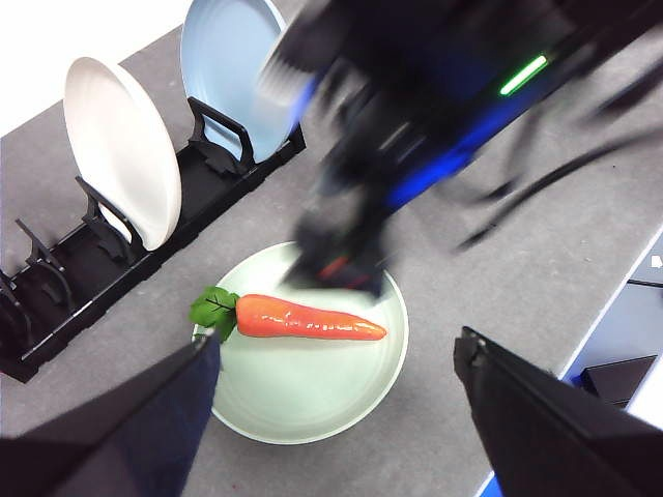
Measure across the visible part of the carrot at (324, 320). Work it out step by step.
Physical span ≈ 13.0 cm
Opposite edges: (237, 314), (378, 325)
Span in pixels = √((378 - 237)² + (325 - 314)²) = 141 px
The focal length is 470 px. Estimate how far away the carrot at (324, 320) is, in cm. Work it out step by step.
Depth = focal length · physical span / span in pixels = 470 · 13.0 / 141 = 43.3 cm
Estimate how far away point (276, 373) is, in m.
0.430
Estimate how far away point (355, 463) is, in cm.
38.3
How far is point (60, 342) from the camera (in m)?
0.474
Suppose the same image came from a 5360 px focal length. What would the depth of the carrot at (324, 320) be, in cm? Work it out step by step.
Depth = focal length · physical span / span in pixels = 5360 · 13.0 / 141 = 494.2 cm
